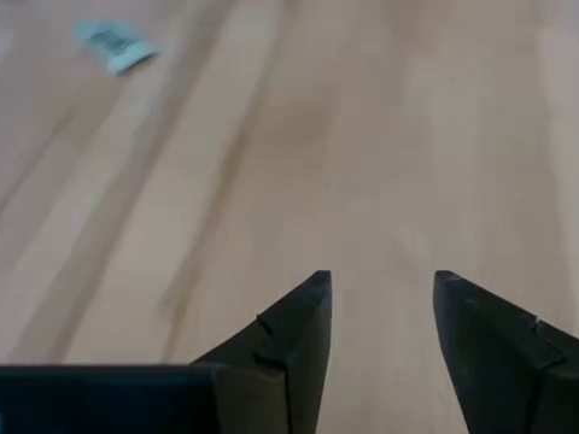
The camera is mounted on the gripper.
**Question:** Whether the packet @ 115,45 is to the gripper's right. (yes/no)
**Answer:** no

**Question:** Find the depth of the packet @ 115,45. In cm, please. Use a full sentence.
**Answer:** The estimated depth of the packet @ 115,45 from the camera is 27.5 cm.

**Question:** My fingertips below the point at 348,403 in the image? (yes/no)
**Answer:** No.

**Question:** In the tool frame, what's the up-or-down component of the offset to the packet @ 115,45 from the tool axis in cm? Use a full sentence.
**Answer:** Viewed through the wrist-mounted camera, the packet @ 115,45 is displaced vertically from the gripper's boresight by 7.5 cm up.

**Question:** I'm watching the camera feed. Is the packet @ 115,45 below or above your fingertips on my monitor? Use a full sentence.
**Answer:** The packet @ 115,45 appears above the fingertips in the picture.

